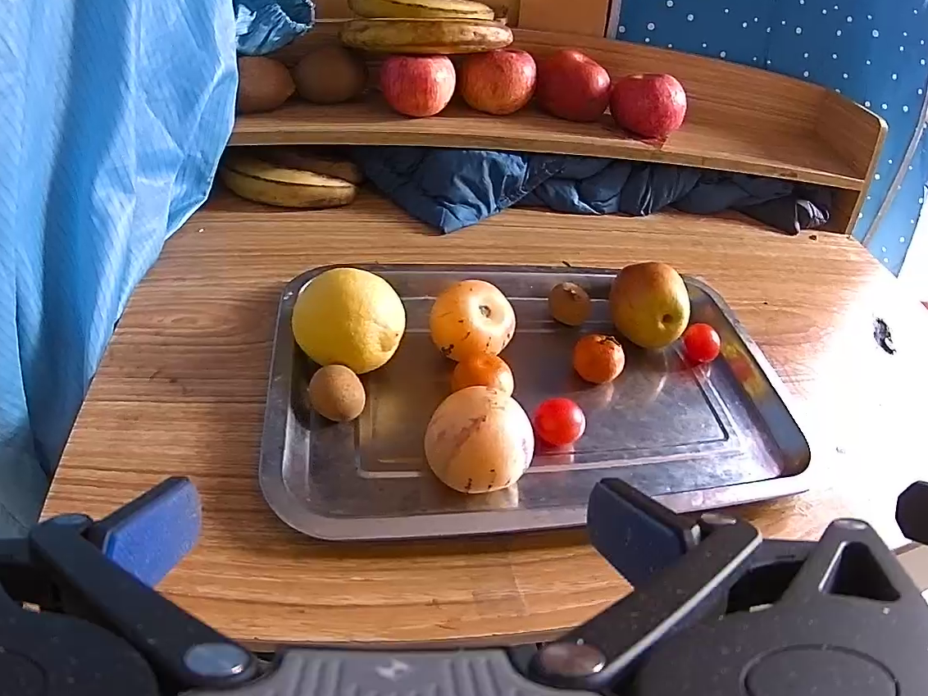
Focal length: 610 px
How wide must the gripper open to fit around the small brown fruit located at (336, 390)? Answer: 1.1 inches
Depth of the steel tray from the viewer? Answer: 12.2 inches
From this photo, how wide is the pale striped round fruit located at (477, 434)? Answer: 1.9 inches
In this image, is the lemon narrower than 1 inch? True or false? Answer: false
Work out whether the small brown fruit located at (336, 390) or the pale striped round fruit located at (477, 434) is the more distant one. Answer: the small brown fruit
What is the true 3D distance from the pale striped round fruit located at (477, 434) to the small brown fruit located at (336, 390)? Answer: 3.1 inches
